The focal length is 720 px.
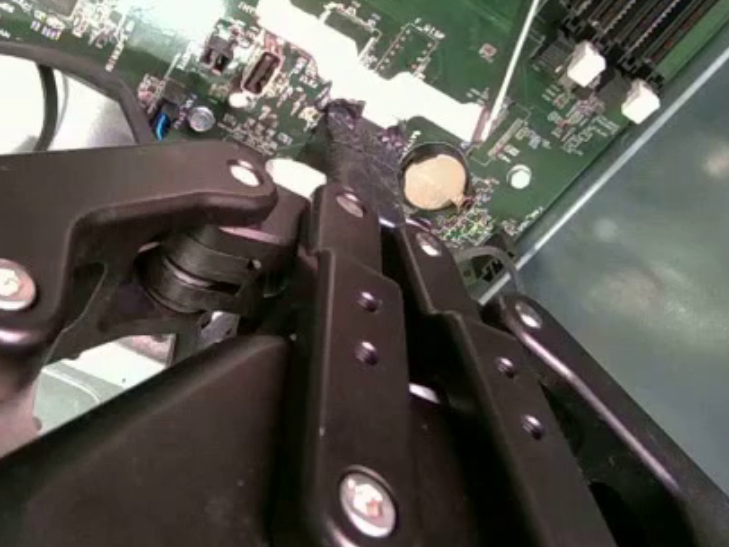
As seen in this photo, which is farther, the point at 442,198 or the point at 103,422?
the point at 442,198

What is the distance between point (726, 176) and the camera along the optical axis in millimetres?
187

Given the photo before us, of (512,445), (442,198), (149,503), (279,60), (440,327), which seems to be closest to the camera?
(149,503)

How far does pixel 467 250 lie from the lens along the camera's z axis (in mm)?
240

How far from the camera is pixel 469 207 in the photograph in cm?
23.4

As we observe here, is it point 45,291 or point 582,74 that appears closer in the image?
point 45,291

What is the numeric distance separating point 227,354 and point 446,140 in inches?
5.91

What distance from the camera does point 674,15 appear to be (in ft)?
0.647

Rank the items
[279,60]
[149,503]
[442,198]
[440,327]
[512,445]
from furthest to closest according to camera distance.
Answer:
[442,198], [279,60], [440,327], [512,445], [149,503]

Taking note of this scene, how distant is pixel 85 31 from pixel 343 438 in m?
0.164

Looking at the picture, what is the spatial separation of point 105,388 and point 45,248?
9.2 centimetres

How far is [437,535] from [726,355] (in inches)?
4.47

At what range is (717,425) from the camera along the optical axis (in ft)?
0.527

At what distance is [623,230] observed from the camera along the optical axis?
21.0cm

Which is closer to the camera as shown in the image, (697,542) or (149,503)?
(149,503)

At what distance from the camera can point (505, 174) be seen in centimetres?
22.9

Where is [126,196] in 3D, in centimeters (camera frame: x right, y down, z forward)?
(-3.1, -1.0, 9.2)

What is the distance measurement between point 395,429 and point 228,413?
1.8 centimetres

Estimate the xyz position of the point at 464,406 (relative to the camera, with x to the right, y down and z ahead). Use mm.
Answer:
(12, 17, 93)

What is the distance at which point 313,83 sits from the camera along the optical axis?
8.07 inches

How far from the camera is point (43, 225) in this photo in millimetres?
79

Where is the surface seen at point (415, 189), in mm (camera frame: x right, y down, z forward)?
(16, -26, 223)
